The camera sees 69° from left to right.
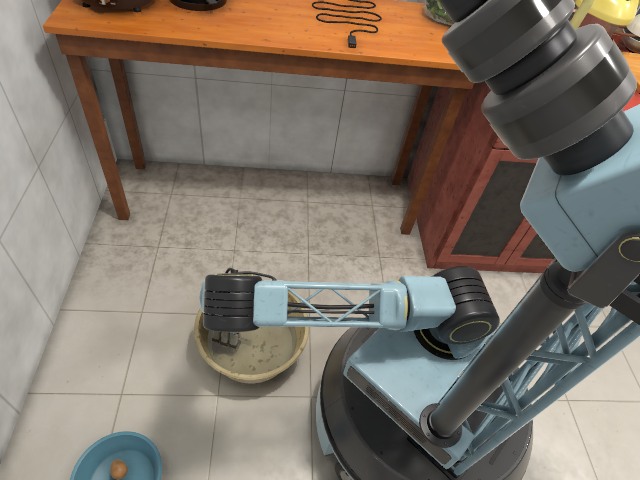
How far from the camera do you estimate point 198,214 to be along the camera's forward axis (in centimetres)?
199.0

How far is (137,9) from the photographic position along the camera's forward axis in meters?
1.372

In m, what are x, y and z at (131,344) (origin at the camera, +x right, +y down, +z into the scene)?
(-0.639, 0.354, 1.580)

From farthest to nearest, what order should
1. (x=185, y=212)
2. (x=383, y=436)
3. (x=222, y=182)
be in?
(x=222, y=182), (x=185, y=212), (x=383, y=436)

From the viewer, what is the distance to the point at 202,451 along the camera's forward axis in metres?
1.389

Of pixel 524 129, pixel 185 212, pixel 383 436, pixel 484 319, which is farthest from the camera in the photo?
pixel 185 212

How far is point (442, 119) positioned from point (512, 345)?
3.626 ft

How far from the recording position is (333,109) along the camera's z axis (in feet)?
6.502

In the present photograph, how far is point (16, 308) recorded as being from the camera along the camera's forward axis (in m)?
1.353

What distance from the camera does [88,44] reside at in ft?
4.365

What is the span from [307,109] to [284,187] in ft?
1.230

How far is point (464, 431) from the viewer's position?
3.180 ft

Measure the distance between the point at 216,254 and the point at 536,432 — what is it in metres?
1.310

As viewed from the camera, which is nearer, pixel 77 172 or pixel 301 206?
pixel 77 172

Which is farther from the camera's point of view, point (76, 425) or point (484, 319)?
point (76, 425)

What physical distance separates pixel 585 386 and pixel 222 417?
50.16 inches

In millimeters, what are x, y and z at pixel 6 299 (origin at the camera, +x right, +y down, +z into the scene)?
(-874, 166, 1299)

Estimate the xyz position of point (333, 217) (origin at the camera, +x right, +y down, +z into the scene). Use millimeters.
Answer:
(60, -100, 2067)

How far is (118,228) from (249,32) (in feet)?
3.220

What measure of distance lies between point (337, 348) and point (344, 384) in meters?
0.144

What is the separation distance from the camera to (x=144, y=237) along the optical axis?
1.879 meters

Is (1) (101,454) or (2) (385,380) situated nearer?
(2) (385,380)

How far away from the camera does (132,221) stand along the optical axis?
75.80 inches
